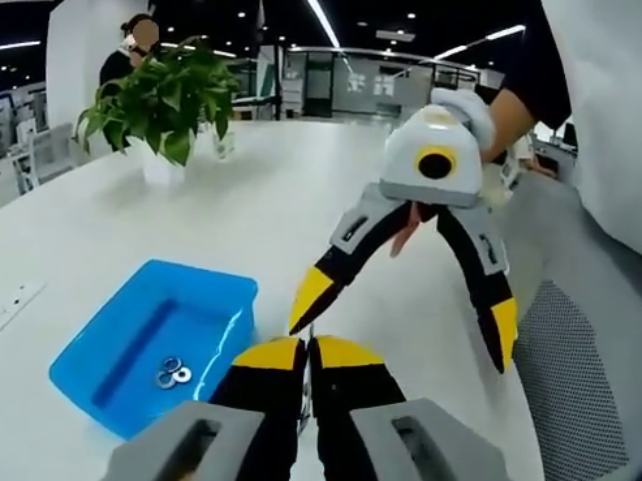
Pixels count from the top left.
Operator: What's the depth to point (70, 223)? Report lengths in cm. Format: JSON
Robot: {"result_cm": 37.2}
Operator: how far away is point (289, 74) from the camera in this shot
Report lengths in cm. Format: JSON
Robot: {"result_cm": 499.2}
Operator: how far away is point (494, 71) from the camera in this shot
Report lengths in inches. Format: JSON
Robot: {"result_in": 181.0}
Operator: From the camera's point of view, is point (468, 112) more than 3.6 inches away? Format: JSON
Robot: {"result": true}
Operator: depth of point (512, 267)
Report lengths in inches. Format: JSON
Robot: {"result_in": 12.0}
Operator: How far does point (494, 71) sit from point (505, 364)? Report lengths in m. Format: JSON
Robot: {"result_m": 7.180}
